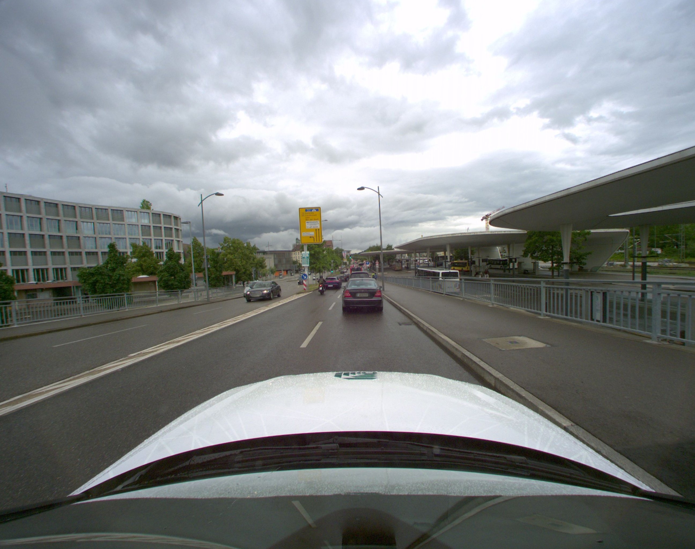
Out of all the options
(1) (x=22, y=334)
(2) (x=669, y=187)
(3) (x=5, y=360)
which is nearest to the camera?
(3) (x=5, y=360)

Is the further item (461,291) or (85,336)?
(461,291)

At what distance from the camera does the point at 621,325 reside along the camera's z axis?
14.7 meters

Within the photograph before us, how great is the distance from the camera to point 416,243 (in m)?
44.6

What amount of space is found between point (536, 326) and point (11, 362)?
441 inches

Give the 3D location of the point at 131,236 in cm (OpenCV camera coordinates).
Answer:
(-5895, -954, 6944)

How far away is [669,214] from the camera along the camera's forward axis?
19.0 meters

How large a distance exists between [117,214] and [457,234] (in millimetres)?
82770

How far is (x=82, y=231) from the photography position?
206 ft

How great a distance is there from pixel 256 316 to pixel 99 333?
188 inches

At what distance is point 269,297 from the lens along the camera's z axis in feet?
65.8

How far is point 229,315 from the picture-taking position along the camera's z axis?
11.0 m

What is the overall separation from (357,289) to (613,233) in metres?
54.1

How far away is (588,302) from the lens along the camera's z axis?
545 cm

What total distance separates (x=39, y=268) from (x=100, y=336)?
7604 centimetres

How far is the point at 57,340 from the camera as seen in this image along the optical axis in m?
7.68

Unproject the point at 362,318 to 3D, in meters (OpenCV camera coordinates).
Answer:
(0.37, 1.60, 9.32)

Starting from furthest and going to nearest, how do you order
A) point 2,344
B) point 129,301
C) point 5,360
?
point 129,301
point 2,344
point 5,360

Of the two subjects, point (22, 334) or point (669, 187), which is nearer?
point (22, 334)

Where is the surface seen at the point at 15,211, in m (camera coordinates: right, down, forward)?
(-68.76, -12.41, 53.09)

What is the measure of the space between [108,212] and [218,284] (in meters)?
63.6

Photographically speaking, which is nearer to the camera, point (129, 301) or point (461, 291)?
point (461, 291)

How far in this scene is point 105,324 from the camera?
10702mm
